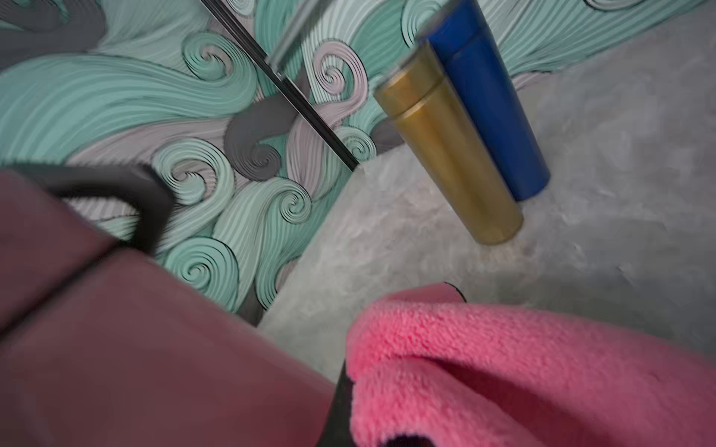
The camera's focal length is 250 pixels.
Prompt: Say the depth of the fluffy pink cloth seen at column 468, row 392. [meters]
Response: About 0.060 m.

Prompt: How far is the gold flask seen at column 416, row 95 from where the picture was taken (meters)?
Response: Somewhere near 0.222 m.

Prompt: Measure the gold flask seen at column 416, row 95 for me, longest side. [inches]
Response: 8.8 in, roughly.

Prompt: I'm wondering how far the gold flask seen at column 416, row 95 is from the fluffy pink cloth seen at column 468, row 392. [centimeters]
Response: Somewhere around 21.6 cm.

